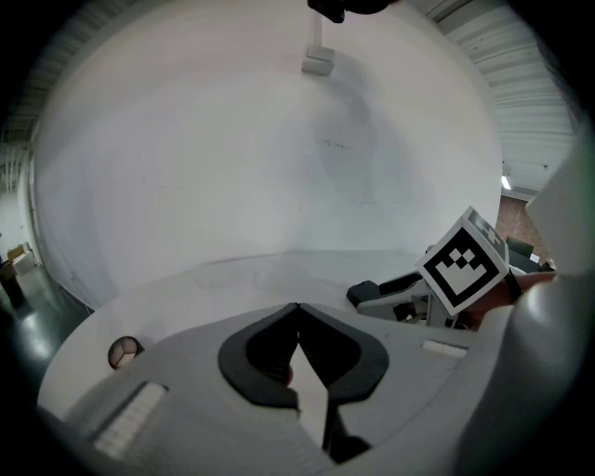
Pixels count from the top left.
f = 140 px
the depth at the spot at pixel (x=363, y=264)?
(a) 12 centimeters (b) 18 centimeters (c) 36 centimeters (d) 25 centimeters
c
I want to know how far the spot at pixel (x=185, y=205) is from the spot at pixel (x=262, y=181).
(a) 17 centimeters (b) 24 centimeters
b
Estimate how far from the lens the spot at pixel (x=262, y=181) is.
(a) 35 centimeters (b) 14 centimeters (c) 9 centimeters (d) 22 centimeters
a
